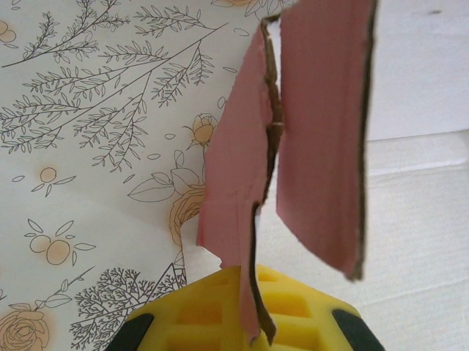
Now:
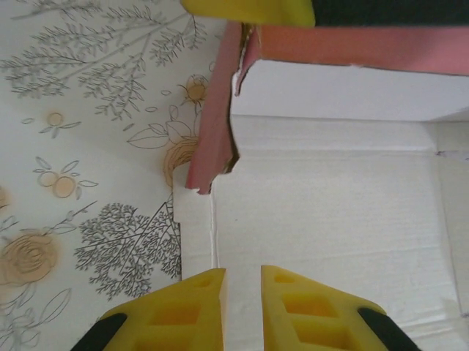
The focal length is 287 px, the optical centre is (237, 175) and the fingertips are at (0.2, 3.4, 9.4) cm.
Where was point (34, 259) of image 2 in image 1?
[23, 339]
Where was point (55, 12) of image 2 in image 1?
[48, 56]
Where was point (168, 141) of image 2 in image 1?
[173, 192]
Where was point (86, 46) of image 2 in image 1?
[82, 90]
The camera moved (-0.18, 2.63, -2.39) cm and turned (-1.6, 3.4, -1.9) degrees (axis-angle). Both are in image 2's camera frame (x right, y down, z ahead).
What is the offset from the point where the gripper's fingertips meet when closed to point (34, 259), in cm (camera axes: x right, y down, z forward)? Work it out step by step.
Same point in image 1: (23, 339)
Lens distortion: small
Corrected for the turn = (23, 339) rotated by (1.6, -3.4, 1.9) degrees = (-7, 328)
Parallax in y = 328 - 259 = 69 px
Pixels from centre = 328 - 175 = 153 px
Depth = (focal length * move down - pixels from centre * move ahead) / parallax = (287 * 2.63 - 153 * (-2.39)) / 69 = (754.81 - (-365.67)) / 69 = 1120.48 / 69 = 16.2 cm
Right of the camera: about -11.6 cm
Down from the camera: about 4.8 cm
From the fingertips = (right, down, depth) - fingertips = (-11.6, 4.8, 16.2) - (0.2, 3.4, 9.4) = (-11.8, 1.4, 6.8) cm
If I closed now, would that point be between the fingertips? no
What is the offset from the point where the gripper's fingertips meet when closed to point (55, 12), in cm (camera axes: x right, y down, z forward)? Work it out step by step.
Same point in image 1: (48, 56)
Lens distortion: small
Corrected for the turn = (48, 56) rotated by (1.6, -3.4, 1.9) degrees = (24, 34)
Parallax in x = 24 - 55 = -31 px
Pixels from centre = 24 - 237 = -213 px
Depth = (focal length * move right - pixels from centre * move ahead) / parallax = (287 * (-0.18) - (-213) * (-2.39)) / (-31) = (-51.66 - 509.07) / (-31) = -560.73 / (-31) = 18.1 cm
Right of the camera: about -11.6 cm
Down from the camera: about -10.5 cm
From the fingertips = (right, down, depth) - fingertips = (-11.6, -10.5, 18.1) - (0.2, 3.4, 9.4) = (-11.8, -13.9, 8.7) cm
If I closed now, would that point be between the fingertips? no
